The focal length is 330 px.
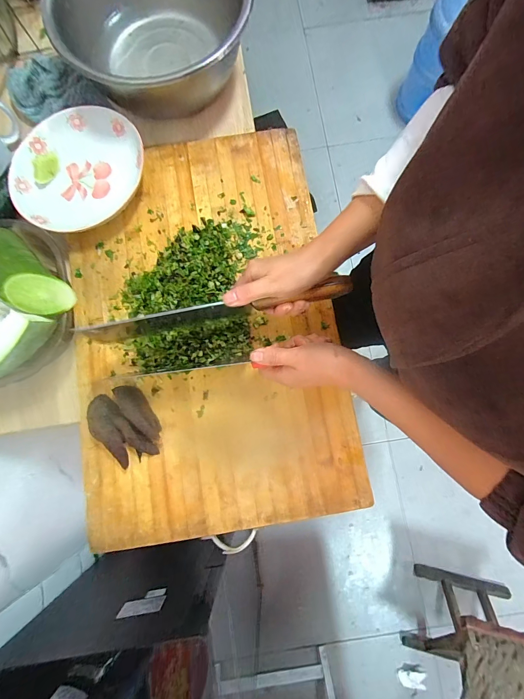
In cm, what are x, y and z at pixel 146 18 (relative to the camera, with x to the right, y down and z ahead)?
(-18.7, -53.7, 53.3)

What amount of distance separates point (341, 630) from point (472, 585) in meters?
0.437

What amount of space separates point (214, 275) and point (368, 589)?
44.62 inches

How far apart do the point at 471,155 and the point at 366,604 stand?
128.4cm

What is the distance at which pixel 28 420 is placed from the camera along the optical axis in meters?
0.452

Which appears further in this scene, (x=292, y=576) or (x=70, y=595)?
(x=292, y=576)

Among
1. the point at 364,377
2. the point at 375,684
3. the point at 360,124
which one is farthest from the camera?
the point at 360,124

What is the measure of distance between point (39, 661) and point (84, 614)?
97 millimetres

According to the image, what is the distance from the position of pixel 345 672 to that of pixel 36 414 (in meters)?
1.176

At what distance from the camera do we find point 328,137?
51.10 inches

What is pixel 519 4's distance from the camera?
13.0 cm

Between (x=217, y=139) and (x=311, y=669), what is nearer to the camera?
(x=217, y=139)

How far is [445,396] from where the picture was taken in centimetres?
18.2

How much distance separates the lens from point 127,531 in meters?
0.413

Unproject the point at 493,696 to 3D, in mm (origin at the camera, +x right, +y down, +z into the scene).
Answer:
(544, 817, 774)

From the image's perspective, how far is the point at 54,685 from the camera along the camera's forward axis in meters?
0.410

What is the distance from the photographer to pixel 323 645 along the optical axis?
1.023 metres

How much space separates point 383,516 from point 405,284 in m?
1.102

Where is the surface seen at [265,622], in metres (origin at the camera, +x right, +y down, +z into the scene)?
(0.012, 0.867, 1.043)

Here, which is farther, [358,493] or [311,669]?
[311,669]

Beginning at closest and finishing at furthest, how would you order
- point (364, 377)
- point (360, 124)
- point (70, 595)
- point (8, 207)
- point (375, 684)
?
point (364, 377), point (8, 207), point (70, 595), point (375, 684), point (360, 124)

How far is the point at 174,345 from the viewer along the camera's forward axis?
1.441ft

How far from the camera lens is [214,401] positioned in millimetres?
437
